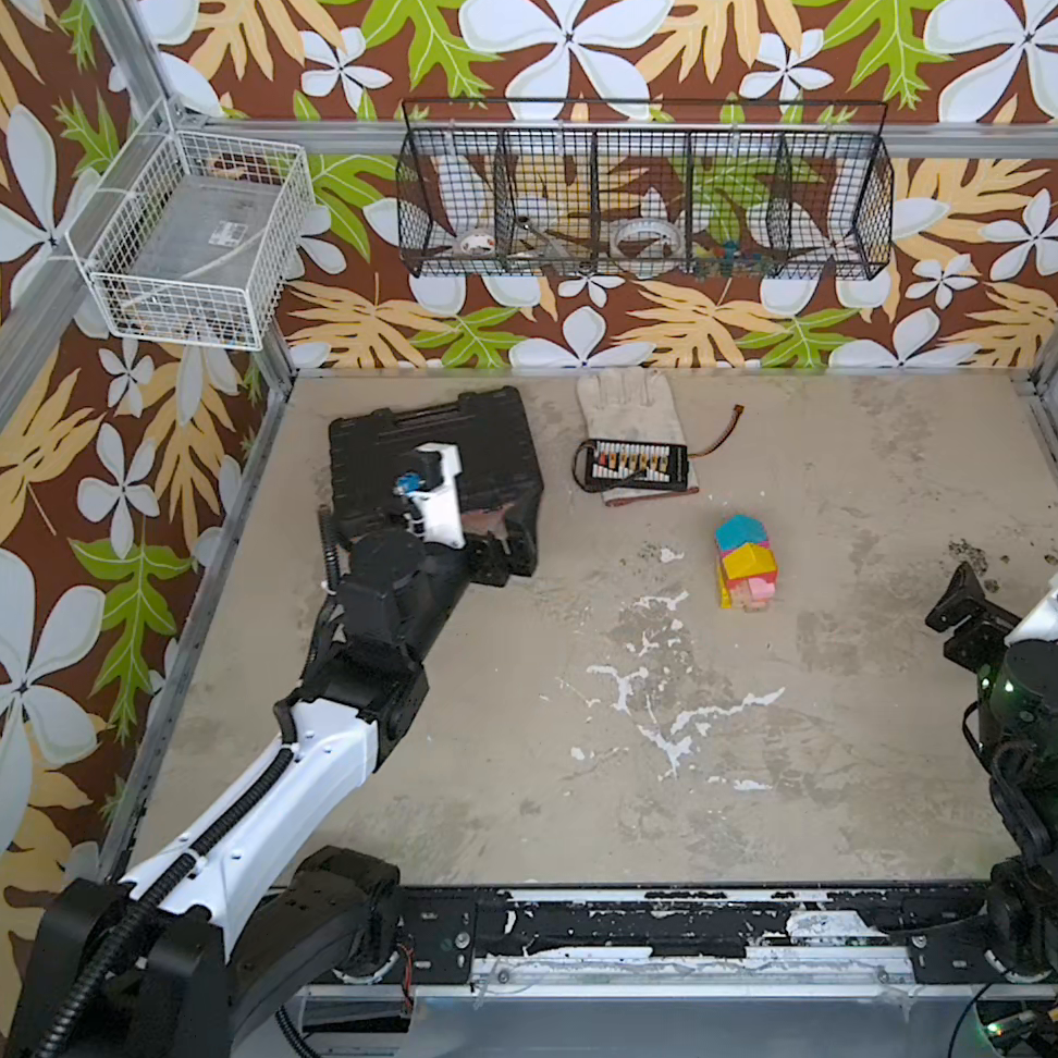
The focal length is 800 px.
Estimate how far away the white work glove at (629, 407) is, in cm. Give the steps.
Opposite edges: (583, 407), (675, 407)
Physical size ≈ 13.4 cm
Size in the image = 675 − 583 = 92 px
Distance = focal length × physical size ÷ size in the image = 800 × 13.4 ÷ 92 = 116.5 cm
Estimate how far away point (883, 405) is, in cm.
118.7
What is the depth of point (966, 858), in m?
0.812
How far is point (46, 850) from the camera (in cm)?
74.7
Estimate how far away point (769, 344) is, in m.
1.235
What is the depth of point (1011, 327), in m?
1.202
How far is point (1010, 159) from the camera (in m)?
0.983
